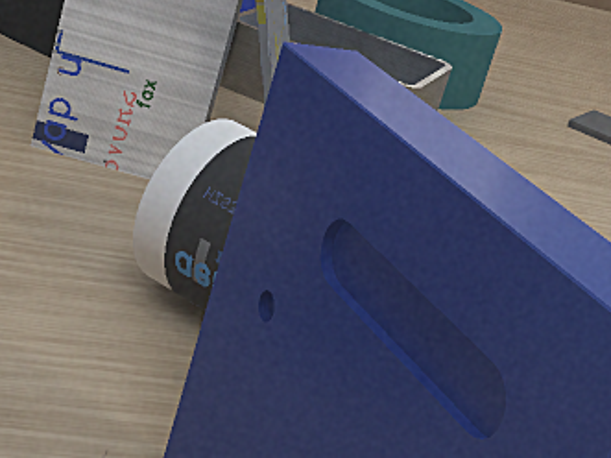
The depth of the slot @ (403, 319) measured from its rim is 0.3 centimetres.
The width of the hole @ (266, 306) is 0.8 centimetres.
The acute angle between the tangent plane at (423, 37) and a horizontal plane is 90°.
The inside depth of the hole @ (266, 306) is 0.3 centimetres.
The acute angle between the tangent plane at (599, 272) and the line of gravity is 90°.
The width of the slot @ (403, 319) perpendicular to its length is 1.6 centimetres.
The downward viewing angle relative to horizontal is 22°.
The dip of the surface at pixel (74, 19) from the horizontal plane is 90°.
